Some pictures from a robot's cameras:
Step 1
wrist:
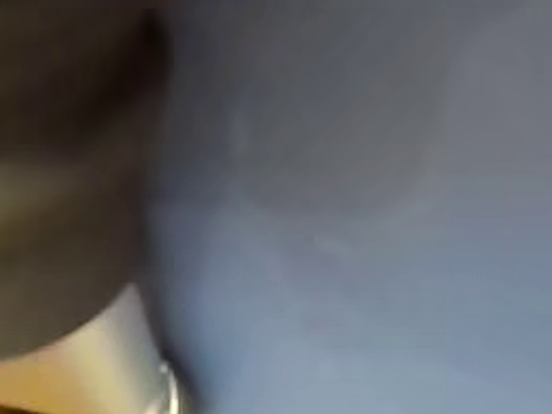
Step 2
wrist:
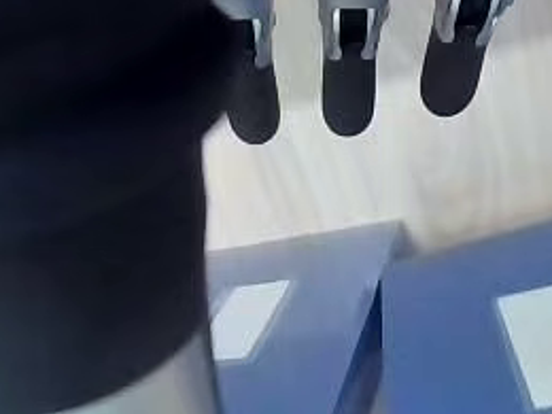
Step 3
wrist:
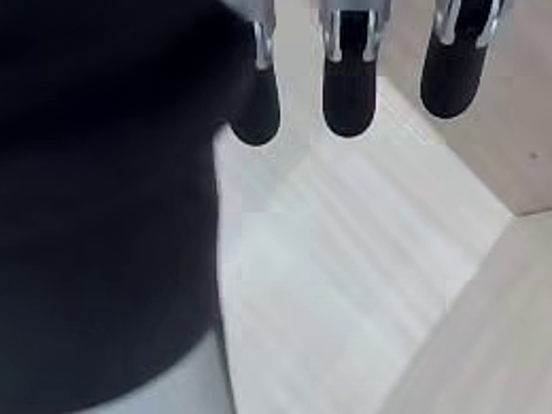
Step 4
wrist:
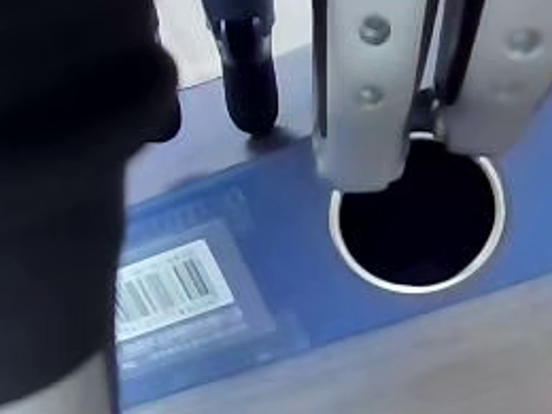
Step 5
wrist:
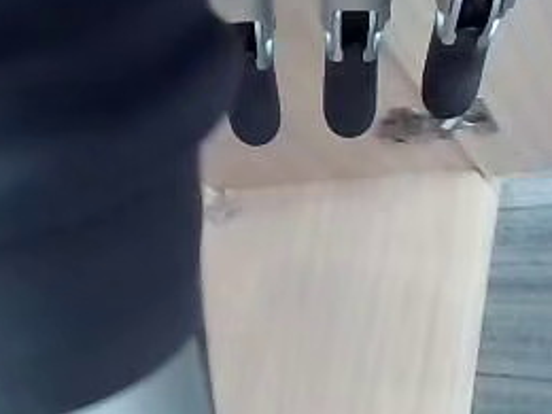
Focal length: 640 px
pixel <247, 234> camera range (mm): 801
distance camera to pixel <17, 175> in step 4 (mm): 51
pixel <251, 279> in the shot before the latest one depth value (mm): 144
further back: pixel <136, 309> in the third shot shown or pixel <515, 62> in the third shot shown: pixel <515, 62> in the third shot shown
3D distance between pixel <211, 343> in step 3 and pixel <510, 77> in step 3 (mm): 326
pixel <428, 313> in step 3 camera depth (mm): 413
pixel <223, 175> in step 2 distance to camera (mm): 471
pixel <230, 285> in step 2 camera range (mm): 441
